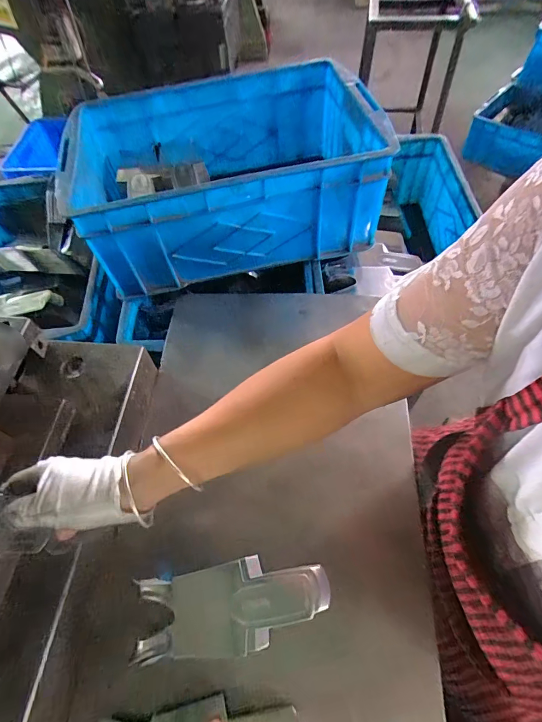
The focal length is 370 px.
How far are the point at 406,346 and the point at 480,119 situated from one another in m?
1.565

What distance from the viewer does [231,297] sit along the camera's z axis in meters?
0.580

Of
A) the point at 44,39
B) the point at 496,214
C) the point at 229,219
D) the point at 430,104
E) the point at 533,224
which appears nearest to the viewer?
the point at 533,224

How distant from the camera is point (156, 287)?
1.951 feet

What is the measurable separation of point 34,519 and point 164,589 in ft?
0.514

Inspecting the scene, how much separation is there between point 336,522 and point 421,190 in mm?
792

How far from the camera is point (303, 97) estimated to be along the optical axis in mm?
666

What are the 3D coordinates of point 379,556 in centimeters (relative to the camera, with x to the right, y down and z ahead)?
(11.8, 21.3, 39.9)

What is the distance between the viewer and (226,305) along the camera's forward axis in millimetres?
572

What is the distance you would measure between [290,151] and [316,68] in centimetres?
14.6

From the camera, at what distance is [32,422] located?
407 mm

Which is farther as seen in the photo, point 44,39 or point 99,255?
point 44,39

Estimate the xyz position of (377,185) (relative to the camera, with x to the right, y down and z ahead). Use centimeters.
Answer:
(15.0, -24.7, 51.8)

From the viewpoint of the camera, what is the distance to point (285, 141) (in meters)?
0.730

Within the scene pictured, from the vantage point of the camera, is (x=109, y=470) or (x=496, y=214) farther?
(x=109, y=470)

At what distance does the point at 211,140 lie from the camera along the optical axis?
27.35 inches

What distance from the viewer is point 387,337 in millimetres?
274

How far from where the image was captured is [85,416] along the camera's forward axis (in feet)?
1.395

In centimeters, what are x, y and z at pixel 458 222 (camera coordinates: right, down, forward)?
(36.9, -27.3, 72.1)

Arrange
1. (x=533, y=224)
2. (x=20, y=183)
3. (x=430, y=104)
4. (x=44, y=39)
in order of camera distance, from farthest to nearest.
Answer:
(x=430, y=104)
(x=44, y=39)
(x=20, y=183)
(x=533, y=224)

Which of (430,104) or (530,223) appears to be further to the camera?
(430,104)

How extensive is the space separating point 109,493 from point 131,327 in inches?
14.46

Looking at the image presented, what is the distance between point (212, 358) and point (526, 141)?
1600 mm
